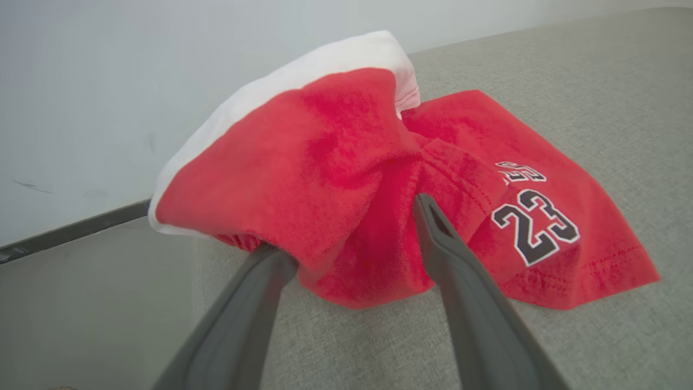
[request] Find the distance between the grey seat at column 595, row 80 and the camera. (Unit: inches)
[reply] 10.8
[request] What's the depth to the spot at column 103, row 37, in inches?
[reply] 16.6
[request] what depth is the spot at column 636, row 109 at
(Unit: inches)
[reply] 9.4
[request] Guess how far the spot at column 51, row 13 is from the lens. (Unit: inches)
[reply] 14.8
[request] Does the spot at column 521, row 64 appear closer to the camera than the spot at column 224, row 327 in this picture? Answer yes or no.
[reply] No.
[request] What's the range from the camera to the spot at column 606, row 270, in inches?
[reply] 5.6
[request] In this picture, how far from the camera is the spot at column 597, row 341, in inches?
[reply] 4.9
